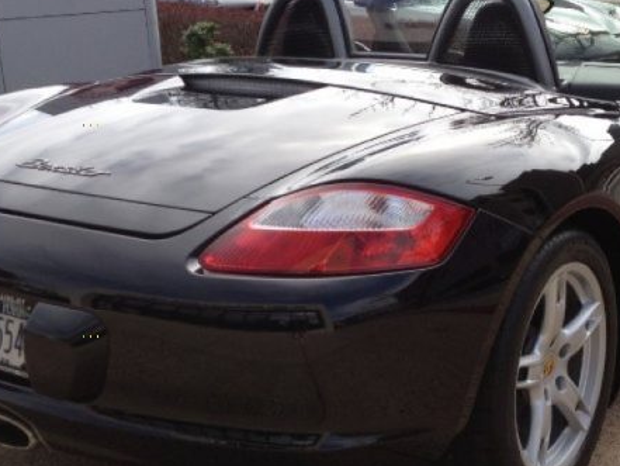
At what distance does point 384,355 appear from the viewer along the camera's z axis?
2344 mm

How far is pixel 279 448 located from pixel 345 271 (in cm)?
40

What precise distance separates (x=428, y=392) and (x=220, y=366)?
18.0 inches

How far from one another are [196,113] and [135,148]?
11.6 inches

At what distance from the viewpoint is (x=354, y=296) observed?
7.57 feet

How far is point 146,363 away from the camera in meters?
2.37

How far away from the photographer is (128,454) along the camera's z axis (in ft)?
8.01

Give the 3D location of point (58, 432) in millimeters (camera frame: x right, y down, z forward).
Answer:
(-553, 440, 2493)

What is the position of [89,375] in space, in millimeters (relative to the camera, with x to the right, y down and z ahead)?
(-471, 304, 2424)

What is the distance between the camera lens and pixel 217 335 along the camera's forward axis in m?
2.30

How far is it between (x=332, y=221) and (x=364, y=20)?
2389mm

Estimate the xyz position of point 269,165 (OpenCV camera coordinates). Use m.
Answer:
(-0.09, -0.16, 2.64)

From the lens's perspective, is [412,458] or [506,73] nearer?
[412,458]

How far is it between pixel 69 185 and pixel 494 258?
101cm

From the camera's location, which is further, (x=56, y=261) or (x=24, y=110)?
(x=24, y=110)

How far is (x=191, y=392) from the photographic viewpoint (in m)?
2.36

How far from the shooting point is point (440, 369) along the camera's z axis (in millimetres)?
2413

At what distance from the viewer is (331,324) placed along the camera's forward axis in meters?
2.29

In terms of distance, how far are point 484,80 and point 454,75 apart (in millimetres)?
112

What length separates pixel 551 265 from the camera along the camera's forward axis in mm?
2662

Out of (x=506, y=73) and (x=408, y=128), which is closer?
(x=408, y=128)

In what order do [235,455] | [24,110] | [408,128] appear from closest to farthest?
[235,455] < [408,128] < [24,110]

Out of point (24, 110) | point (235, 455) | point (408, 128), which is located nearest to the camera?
point (235, 455)
